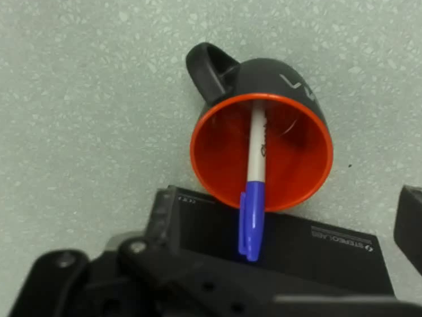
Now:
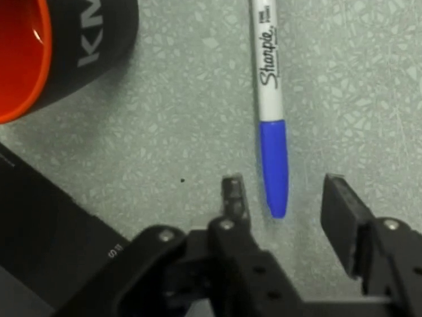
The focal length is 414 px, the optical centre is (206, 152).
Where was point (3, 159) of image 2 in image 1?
[204, 201]
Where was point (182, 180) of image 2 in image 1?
[350, 165]
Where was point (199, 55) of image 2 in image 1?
[348, 80]
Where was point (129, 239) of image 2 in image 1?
[313, 219]
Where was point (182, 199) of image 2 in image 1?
[352, 178]
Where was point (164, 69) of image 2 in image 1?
[321, 97]
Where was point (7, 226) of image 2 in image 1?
hidden
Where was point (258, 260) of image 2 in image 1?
on the gripper
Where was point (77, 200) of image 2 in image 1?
hidden
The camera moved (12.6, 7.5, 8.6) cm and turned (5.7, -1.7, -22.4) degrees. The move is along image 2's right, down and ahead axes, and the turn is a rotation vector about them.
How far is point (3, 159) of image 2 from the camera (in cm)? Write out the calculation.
Match in image 1: (204, 201)
Lens distortion: small
Corrected for the turn = (204, 201) rotated by (-5.7, 1.7, 22.4) degrees = (189, 240)
Shift in x = 189 - 3 = 186 px
Pixels from centre = 189 - 206 = -17 px
Depth = (focal length · move right - pixels from centre · move ahead) / shift = (414 · 12.6 - (-17) · 8.6) / 186 = (5216.4 - (-146.2)) / 186 = 5362.6 / 186 = 28.8 cm
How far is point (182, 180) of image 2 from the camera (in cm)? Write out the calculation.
Match in image 1: (350, 165)
Lens distortion: small
Corrected for the turn = (350, 165) rotated by (-5.7, 1.7, 22.4) degrees = (342, 264)
Shift in x = 342 - 182 = 160 px
Pixels from centre = 342 - 206 = 136 px
Depth = (focal length · move right - pixels from centre · move ahead) / shift = (414 · 12.6 - 136 · 8.6) / 160 = (5216.4 - 1169.6) / 160 = 4046.8 / 160 = 25.3 cm
